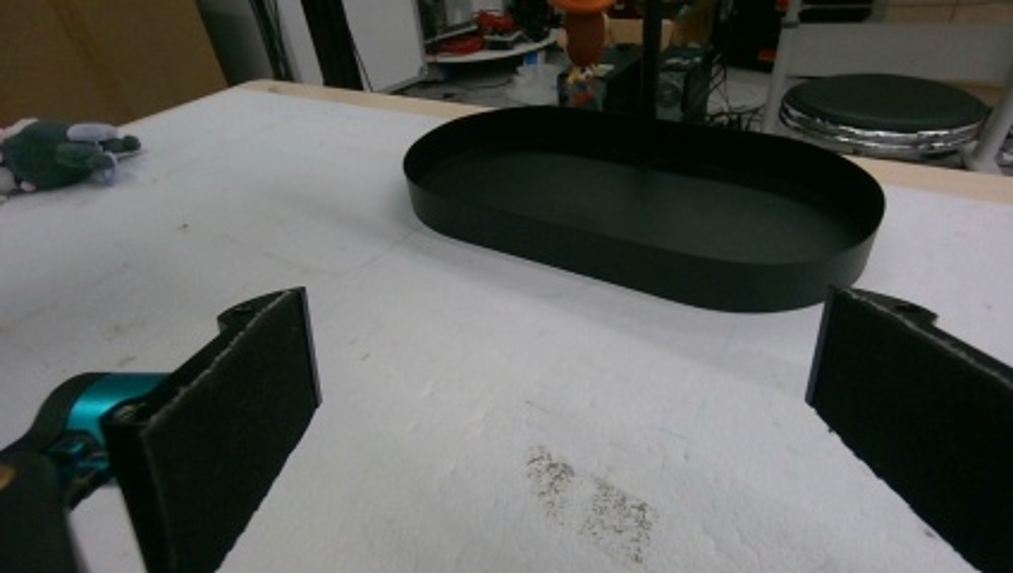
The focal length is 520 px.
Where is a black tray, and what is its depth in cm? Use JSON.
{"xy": [715, 218], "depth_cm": 31.7}
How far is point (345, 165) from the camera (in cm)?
44.0
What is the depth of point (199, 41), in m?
1.678
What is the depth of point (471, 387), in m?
0.228
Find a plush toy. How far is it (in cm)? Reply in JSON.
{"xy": [53, 151], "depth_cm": 43.5}
